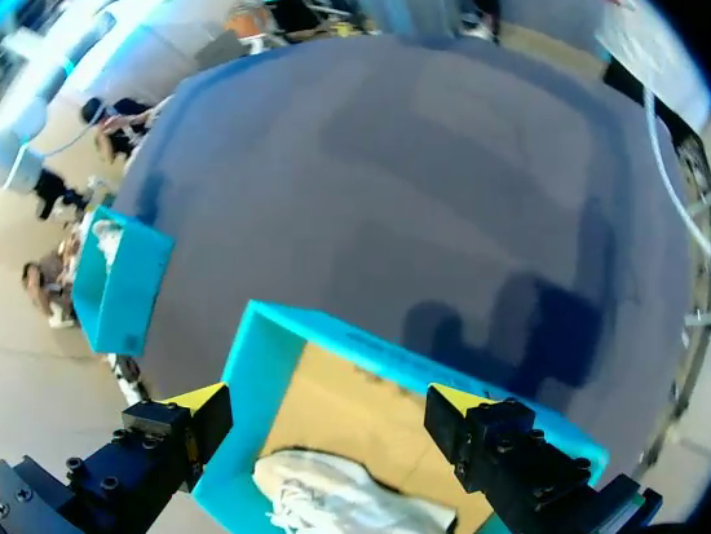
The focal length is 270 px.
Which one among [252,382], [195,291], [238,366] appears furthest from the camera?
[195,291]

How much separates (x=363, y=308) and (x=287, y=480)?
248 millimetres

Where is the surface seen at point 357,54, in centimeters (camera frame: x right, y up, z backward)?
(1.8, 48.5, -48.7)

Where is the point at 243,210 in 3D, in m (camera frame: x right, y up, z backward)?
(-0.203, 0.107, -0.466)

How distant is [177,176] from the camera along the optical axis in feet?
1.946

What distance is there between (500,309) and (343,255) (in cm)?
22.2

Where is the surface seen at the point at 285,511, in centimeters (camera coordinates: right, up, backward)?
(-7.6, -28.9, -21.9)

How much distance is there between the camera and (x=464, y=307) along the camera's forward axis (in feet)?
1.027

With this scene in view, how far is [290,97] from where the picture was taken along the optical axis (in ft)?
1.683

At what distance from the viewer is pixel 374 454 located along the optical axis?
0.295 m

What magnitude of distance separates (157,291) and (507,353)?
684 mm

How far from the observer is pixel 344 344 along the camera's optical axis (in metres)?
0.216

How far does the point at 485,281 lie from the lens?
31.2 centimetres

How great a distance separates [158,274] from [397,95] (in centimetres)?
62.3

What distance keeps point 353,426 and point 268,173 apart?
441 millimetres

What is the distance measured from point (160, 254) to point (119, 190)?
2.167ft

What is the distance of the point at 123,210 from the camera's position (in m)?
0.704

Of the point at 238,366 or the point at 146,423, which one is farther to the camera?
the point at 238,366

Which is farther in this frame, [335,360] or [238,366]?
[335,360]

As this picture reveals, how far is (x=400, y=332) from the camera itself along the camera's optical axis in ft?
1.084

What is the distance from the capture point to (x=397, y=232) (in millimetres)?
363

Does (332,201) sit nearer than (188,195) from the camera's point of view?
Yes

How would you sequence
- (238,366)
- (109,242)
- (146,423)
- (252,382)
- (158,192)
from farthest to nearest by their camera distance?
(158,192), (109,242), (252,382), (238,366), (146,423)
